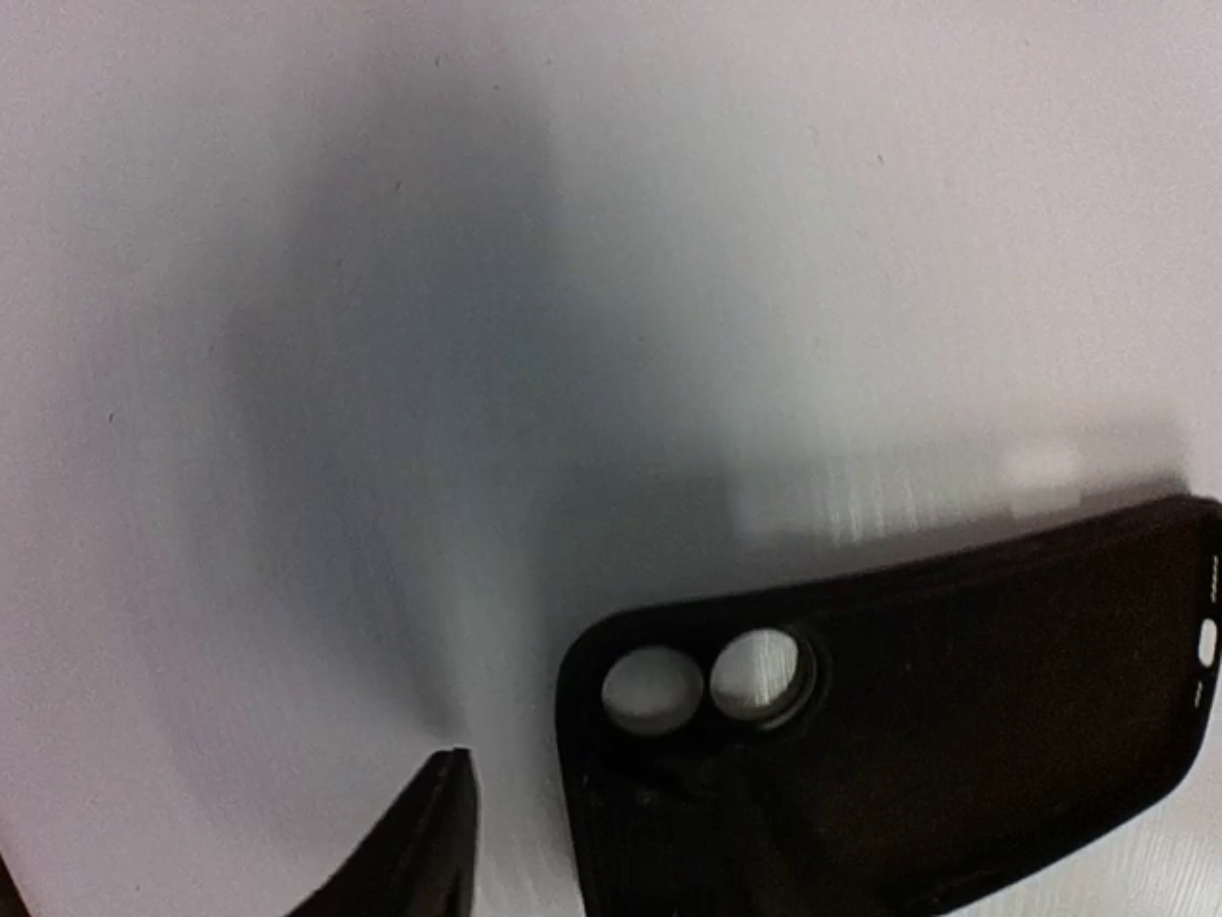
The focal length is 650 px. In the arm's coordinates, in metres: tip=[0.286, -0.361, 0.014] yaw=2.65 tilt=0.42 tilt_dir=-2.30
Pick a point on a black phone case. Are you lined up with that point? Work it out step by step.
Black phone case: at (898, 734)
Going straight down, the gripper lands at: (588, 772)
Gap right in the picture: about 0.055 m
Gap up in the picture: about 0.001 m
Picture right, in the arm's axes = (cos(yaw), sin(yaw)) = (cos(2.65), sin(2.65)) = (-0.882, 0.472)
Picture up, in the arm's axes = (-sin(yaw), cos(yaw)) = (-0.472, -0.882)
Move = gap right * picture right + gap up * picture up = 0.055 * (-0.882, 0.472) + 0.001 * (-0.472, -0.882) = (-0.049, 0.025) m
New position = tip + move = (0.286, -0.361) + (-0.049, 0.025) = (0.237, -0.336) m
Distance to move = sqrt((-0.049)^2 + 0.025^2) = 0.055 m
Lined up (within 0.02 m)? 0.055 >= 0.02, so no
